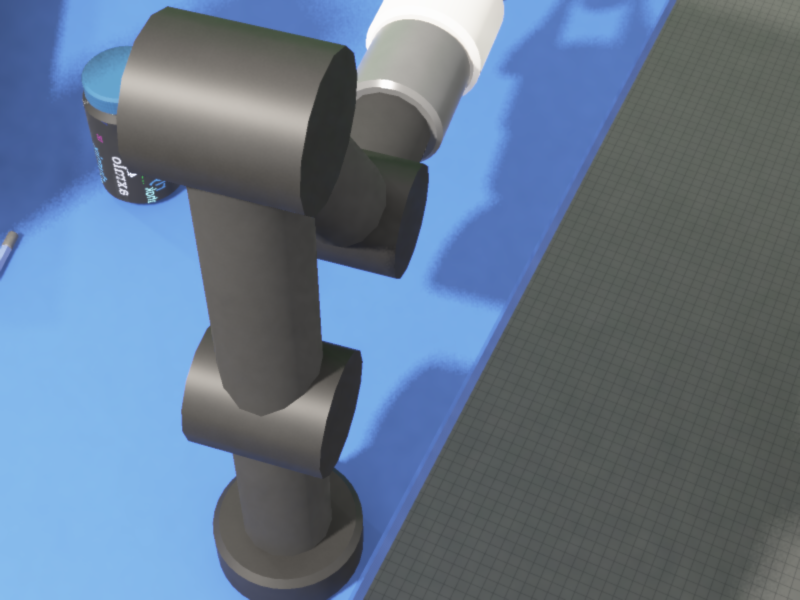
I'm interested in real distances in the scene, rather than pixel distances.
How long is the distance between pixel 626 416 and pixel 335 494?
100.1 centimetres

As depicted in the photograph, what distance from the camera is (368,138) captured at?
0.737 metres

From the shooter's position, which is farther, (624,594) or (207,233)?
(624,594)

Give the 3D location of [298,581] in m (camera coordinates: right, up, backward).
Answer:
(-0.057, -0.159, -0.741)

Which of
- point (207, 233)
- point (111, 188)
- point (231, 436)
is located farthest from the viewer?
point (111, 188)

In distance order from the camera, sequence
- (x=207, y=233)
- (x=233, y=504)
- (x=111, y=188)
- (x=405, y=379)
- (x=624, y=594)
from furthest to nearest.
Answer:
(x=624, y=594)
(x=111, y=188)
(x=405, y=379)
(x=233, y=504)
(x=207, y=233)

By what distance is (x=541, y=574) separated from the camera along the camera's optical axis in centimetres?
157.6

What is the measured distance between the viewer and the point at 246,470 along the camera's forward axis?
2.243 feet

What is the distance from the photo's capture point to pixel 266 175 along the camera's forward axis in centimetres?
48.0

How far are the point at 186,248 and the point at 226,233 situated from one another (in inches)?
16.34

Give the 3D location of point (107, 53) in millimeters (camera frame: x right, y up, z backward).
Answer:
(-201, 170, -903)

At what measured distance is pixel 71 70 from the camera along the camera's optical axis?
1046mm

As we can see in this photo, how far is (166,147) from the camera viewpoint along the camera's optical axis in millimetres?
486

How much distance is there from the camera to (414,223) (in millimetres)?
740

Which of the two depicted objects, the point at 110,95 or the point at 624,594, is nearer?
the point at 110,95

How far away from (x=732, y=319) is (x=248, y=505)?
4.036 ft

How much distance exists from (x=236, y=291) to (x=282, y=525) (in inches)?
8.16

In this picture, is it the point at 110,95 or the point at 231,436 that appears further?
the point at 110,95

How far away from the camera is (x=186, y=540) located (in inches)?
31.21

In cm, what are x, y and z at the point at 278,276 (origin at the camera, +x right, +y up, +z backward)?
(-5.1, 1.0, -55.1)

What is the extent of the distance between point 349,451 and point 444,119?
219 millimetres

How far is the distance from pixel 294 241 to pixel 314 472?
0.497 feet

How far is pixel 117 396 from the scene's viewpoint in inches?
33.69
